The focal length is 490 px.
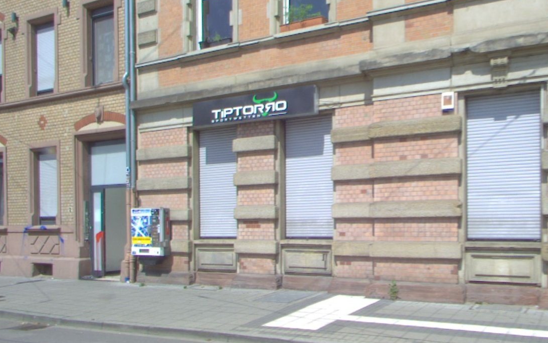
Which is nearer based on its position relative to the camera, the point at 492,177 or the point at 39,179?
the point at 492,177

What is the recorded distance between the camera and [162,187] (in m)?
11.7

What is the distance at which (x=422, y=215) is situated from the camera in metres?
8.03

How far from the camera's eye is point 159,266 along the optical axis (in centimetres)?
1171

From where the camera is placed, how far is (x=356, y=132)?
29.7 feet

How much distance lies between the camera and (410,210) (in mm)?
8152

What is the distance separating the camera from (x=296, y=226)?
10.0 meters

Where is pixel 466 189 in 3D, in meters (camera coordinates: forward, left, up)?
(7.86, -3.21, -0.26)

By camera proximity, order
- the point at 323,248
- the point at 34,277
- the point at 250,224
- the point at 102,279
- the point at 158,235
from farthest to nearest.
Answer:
the point at 34,277 > the point at 102,279 > the point at 158,235 > the point at 250,224 > the point at 323,248

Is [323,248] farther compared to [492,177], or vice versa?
[323,248]

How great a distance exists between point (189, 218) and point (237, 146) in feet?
6.52

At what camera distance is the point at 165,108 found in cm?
1187

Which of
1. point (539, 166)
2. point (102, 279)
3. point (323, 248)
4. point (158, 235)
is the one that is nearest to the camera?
point (539, 166)

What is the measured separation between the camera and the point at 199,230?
11.4 m

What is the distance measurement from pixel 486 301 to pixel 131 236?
8.21 metres

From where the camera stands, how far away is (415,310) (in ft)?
23.8

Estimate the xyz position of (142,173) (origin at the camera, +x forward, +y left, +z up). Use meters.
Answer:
(12.21, 3.02, -0.08)

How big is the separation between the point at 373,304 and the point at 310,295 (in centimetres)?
146

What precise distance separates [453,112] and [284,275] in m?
4.49

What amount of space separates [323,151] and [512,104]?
3.64m

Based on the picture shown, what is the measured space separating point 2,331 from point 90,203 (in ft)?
18.7

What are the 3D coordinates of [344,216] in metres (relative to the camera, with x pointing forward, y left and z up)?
(9.03, -1.30, -0.79)

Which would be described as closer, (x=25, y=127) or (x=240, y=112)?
(x=240, y=112)
